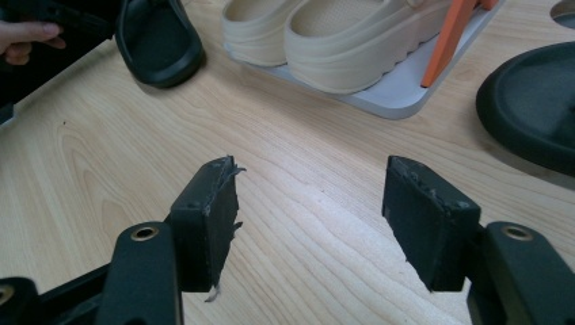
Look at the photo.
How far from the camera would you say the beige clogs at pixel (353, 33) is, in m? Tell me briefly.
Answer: 0.21 m or so.
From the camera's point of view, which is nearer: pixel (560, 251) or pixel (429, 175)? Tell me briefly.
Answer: Going with pixel (429, 175).
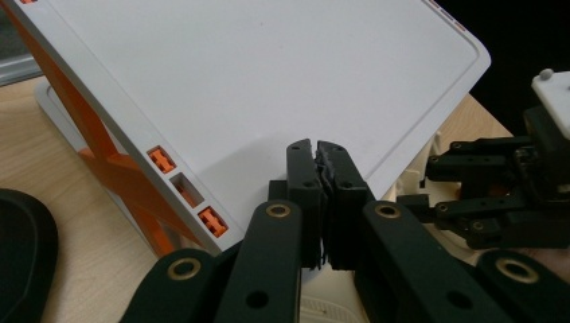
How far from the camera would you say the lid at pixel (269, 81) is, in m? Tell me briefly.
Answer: 0.13 m or so.
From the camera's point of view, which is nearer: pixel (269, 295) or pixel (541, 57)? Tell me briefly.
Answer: Going with pixel (269, 295).
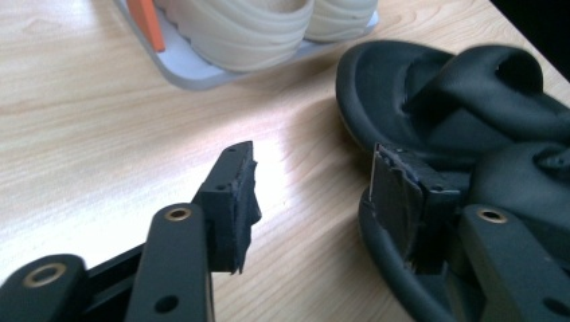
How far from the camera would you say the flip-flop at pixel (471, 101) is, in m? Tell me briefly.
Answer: 0.19 m or so.
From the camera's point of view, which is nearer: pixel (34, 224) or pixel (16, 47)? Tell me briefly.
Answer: Going with pixel (34, 224).
